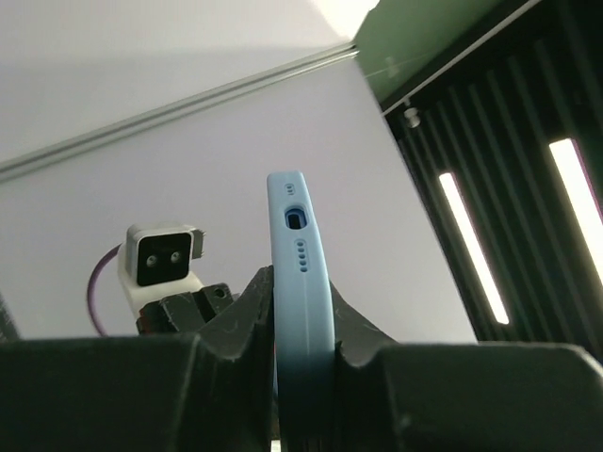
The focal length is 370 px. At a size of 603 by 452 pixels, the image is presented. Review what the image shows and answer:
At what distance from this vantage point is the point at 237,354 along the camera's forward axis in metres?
0.064

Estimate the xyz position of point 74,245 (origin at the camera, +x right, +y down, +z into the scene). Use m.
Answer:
(-0.498, 0.035, 0.794)

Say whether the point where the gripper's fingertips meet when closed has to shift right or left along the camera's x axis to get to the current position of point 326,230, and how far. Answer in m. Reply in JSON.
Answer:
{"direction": "right", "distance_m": 0.060}

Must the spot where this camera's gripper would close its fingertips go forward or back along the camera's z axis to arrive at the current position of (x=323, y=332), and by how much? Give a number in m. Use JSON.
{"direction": "back", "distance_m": 0.078}

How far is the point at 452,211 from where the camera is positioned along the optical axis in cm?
263.2

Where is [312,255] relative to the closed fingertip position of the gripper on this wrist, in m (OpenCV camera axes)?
(0.004, -0.013, -0.064)

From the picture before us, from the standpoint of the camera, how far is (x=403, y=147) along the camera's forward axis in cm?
286.6

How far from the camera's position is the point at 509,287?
2.419 metres

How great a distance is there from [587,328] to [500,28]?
1641 mm

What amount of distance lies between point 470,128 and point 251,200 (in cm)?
180.5

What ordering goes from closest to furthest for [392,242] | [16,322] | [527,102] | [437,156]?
[16,322] → [392,242] → [527,102] → [437,156]

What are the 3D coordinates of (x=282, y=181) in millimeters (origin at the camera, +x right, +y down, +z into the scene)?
(-6, -14, 107)

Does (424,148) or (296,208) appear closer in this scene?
(296,208)

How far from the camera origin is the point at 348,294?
91.9 cm

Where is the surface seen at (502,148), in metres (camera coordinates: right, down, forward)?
(1.115, -0.454, 2.034)

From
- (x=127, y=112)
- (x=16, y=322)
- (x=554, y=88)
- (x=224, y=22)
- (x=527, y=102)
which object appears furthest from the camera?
(x=527, y=102)

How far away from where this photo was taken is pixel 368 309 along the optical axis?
928 mm

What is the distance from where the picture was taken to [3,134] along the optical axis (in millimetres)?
674

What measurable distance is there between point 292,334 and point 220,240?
81.5 centimetres

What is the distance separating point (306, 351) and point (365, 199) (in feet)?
2.910

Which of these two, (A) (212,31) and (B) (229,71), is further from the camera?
(B) (229,71)

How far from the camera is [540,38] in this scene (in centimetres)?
162.6

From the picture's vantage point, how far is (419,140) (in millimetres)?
2661

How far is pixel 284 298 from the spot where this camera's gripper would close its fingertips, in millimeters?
74

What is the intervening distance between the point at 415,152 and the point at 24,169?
2.503 metres

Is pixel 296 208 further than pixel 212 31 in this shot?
No

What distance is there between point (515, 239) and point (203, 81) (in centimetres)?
208.2
